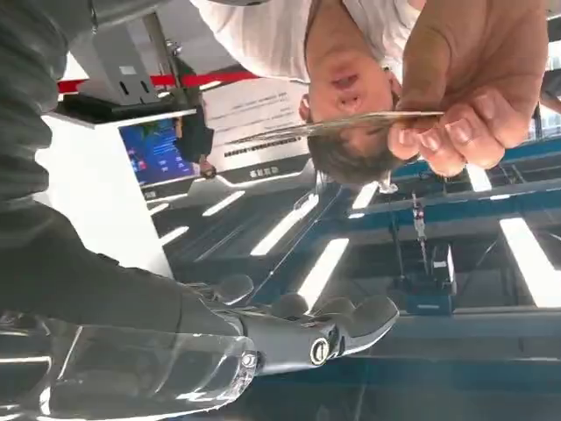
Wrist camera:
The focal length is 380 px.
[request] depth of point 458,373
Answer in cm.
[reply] 204 cm.
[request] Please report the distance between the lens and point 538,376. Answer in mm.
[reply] 1865 mm.
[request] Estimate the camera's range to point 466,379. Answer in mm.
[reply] 2033 mm.
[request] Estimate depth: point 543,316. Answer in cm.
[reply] 200 cm.
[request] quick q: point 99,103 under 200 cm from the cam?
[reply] Yep.
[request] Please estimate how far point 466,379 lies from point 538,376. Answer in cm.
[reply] 35 cm.
